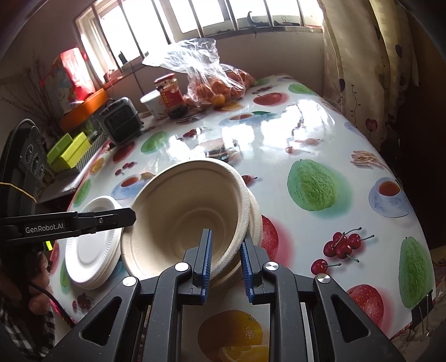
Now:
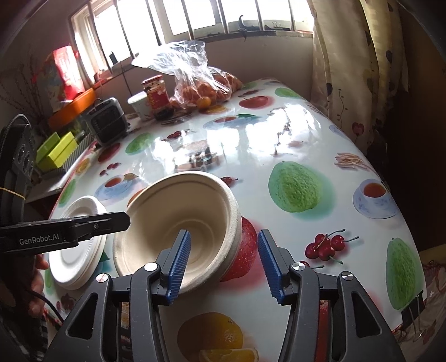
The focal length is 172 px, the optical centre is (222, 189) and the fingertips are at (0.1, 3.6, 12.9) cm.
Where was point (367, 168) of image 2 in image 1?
[382, 166]
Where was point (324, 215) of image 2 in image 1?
[341, 214]
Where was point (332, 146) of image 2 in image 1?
[348, 144]
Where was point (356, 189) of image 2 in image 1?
[372, 187]
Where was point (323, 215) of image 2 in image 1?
[341, 214]
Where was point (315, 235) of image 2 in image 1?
[333, 233]
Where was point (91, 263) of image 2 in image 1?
[110, 263]
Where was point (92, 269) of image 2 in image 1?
[111, 269]
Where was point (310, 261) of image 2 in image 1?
[328, 259]
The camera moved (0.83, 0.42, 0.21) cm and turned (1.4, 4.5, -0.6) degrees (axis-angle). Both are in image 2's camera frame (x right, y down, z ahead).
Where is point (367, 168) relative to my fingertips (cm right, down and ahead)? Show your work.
Match in image 1: (382, 166)
Lens distortion: too large to triangulate
Estimated depth ≈ 19.7 cm
Right of the camera ≈ 22.7 cm
Down from the camera ≈ -3.3 cm
From the fingertips = (right, down, depth) − fingertips = (22.7, -3.3, 19.7) − (0.1, 3.6, 12.9) = (22.6, -6.9, 6.8) cm
Would the fingertips close on that exact spot? no
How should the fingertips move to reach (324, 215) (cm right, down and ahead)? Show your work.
Match in image 1: (341, 214)
Lens distortion: too large to triangulate
Estimated depth ≈ 17.7 cm
Right of the camera ≈ 12.1 cm
Down from the camera ≈ 3.2 cm
From the fingertips = (right, down, depth) − fingertips = (12.1, 3.2, 17.7) − (0.1, 3.6, 12.9) = (12.0, -0.4, 4.8) cm
Would the fingertips close on that exact spot? no
